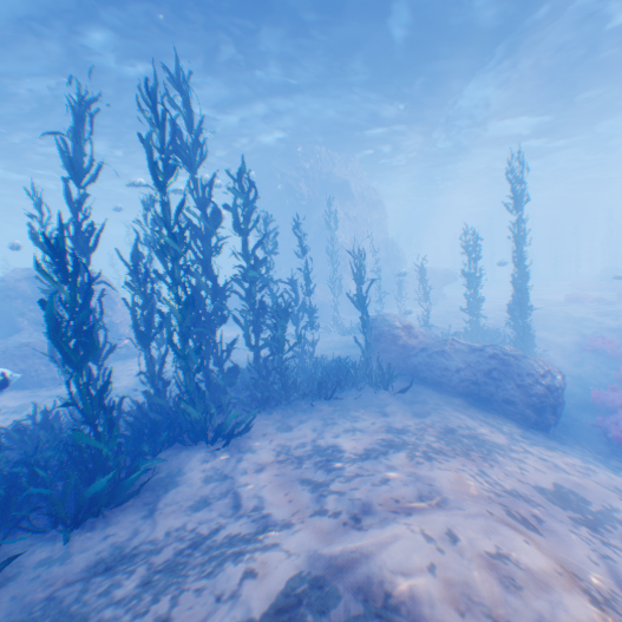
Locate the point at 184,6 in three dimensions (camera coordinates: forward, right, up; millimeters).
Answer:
(12713, -4221, 10274)

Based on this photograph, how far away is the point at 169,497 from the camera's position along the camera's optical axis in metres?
6.44

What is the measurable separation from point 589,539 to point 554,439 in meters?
5.16

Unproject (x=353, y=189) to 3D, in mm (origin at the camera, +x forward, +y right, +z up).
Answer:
(29131, 3383, 9536)

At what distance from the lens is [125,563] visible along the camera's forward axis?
15.8 ft

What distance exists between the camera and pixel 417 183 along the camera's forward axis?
43337 mm

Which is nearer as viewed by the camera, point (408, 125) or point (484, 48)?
point (484, 48)

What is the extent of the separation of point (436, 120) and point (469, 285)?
44.1 feet

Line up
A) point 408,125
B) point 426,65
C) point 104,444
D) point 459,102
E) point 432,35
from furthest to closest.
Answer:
point 408,125, point 459,102, point 426,65, point 432,35, point 104,444

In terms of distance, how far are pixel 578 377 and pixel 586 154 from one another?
3198cm

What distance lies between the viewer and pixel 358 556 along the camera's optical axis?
3.38m

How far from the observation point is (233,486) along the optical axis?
6.46 m

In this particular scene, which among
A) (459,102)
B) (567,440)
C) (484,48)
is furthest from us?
(459,102)

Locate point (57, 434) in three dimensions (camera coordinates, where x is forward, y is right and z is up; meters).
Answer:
(8.34, -5.33, -2.60)

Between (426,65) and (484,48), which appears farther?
(426,65)

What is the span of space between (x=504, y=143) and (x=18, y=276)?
111 feet

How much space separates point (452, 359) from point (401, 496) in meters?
7.77

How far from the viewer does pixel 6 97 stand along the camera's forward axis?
59.6 feet

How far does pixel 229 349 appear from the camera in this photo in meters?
9.97

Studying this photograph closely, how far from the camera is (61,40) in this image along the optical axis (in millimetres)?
14215

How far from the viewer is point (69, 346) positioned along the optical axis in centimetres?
626

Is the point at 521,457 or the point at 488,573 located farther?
the point at 521,457

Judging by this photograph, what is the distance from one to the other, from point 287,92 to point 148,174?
18.0 meters
